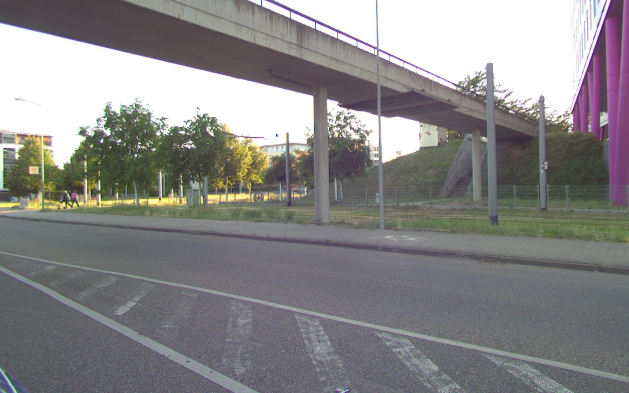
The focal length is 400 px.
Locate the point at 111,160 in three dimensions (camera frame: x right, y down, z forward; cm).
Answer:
(-1385, -244, 2806)

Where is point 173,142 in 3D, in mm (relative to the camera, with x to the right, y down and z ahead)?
(-7908, -2975, 23007)

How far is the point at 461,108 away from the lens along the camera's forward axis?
24.6 meters

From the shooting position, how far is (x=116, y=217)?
24.2m

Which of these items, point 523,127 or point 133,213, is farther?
point 523,127

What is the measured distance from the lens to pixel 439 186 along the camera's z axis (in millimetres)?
38142

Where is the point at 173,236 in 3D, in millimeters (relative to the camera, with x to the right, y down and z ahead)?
(-4995, 1385, 14607)

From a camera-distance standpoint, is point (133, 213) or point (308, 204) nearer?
point (133, 213)

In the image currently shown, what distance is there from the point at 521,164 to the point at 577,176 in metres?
5.12

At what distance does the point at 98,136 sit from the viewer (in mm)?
28171

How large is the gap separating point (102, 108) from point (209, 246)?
2237 centimetres

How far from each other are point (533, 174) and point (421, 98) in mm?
17869

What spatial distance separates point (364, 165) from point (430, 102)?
1333 cm

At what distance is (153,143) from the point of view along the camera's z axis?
90.0 feet

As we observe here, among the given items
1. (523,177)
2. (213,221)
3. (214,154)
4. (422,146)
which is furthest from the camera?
(422,146)

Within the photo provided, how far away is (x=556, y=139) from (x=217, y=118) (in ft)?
96.7

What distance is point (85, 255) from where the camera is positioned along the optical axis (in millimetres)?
10094

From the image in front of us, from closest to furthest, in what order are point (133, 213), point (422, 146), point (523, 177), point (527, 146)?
point (133, 213) < point (523, 177) < point (527, 146) < point (422, 146)

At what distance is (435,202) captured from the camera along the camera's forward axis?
30146 mm

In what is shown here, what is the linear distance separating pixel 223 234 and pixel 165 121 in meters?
19.0

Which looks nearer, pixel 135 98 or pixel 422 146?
pixel 135 98

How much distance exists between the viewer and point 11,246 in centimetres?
1168

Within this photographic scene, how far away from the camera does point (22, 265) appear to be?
845 centimetres
